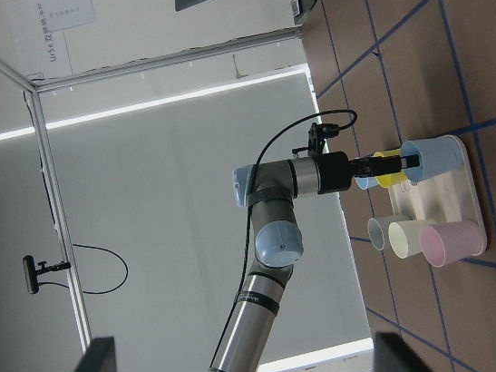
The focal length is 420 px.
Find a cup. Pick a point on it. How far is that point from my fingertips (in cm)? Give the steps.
Where the fingertips would meet: pixel (242, 344), depth ≈ 16.0 cm
Cup: pixel (448, 242), depth ≈ 72.1 cm
Ahead = object depth - fingertip depth = 72.1 - 16.0 = 56.1 cm
Right of the fingertips ≈ 39.4 cm
Down from the fingertips ≈ 2.8 cm
Distance = √(ahead² + right² + down²) = √(56.1² + 39.4² + 2.8²) = 68.6 cm
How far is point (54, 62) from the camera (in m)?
2.609
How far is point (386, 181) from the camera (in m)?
0.898
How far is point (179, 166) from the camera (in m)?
2.434
